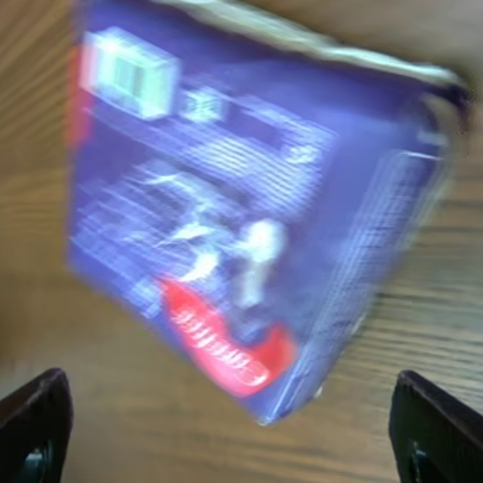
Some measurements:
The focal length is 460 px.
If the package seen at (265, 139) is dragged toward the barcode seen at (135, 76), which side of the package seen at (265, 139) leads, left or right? left
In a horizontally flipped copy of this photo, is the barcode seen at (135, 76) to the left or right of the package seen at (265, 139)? right
